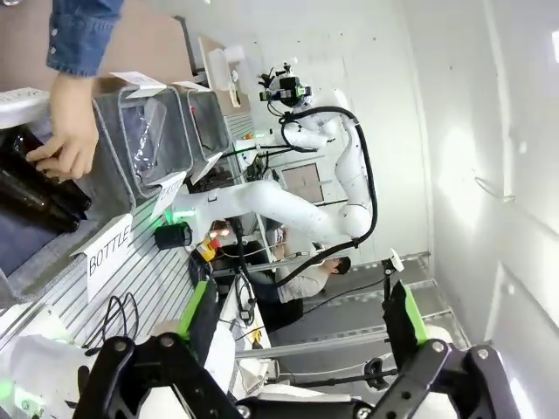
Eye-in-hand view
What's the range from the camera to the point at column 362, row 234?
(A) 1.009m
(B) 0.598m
(A)
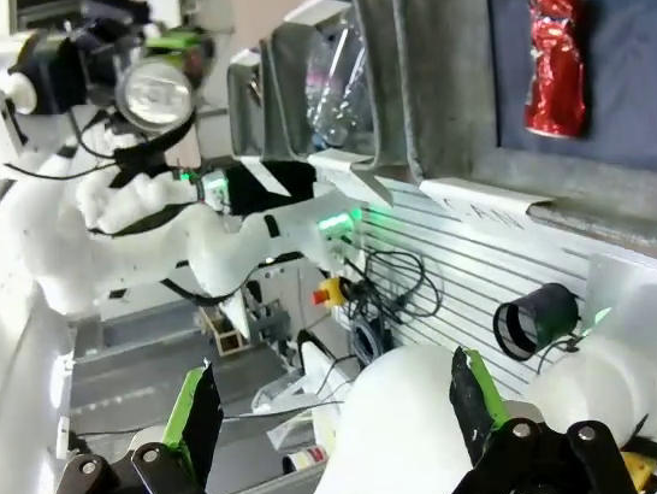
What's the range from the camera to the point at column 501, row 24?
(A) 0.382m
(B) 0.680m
(A)
